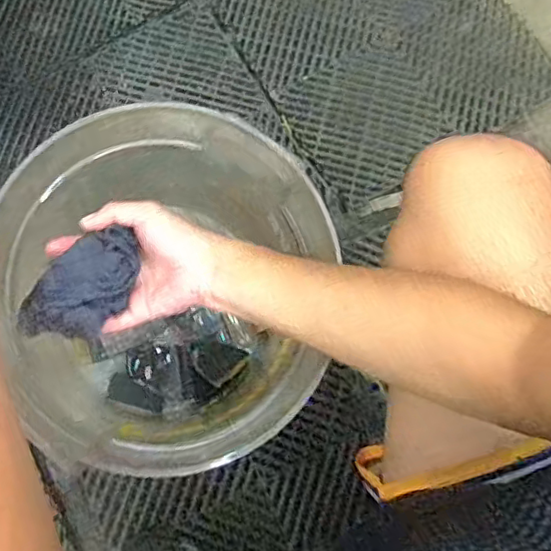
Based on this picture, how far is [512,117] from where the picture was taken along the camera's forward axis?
0.93m

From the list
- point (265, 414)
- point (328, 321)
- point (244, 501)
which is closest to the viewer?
point (328, 321)

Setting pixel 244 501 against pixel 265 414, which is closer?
pixel 265 414

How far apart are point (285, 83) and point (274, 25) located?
9.7 centimetres

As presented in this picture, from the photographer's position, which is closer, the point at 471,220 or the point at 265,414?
the point at 471,220

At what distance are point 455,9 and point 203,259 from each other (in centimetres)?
65.4

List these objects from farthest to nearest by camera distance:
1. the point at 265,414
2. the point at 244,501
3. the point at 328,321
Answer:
the point at 244,501 → the point at 265,414 → the point at 328,321

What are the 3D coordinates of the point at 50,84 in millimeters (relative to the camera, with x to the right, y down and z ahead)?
(-333, -284, 808)

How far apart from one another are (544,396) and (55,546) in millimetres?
297

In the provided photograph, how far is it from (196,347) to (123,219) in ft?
0.91

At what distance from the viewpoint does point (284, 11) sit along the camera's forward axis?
88.4cm

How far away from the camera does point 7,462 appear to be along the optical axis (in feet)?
1.26

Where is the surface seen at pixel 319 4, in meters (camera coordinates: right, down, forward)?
(0.064, -0.419, 0.890)

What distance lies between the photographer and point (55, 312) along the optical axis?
0.49m

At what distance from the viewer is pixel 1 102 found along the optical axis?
78.9 cm

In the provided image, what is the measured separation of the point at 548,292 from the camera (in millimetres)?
475

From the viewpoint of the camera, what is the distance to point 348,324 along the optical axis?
0.45 meters

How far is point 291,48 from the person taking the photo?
879mm

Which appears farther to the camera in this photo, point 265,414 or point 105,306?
point 265,414

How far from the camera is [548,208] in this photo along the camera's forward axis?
483 millimetres

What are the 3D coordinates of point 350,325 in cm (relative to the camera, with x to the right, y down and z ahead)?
(4.8, 3.1, 45.2)

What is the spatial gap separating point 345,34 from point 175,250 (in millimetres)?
549

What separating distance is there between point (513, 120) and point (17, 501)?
32.80 inches
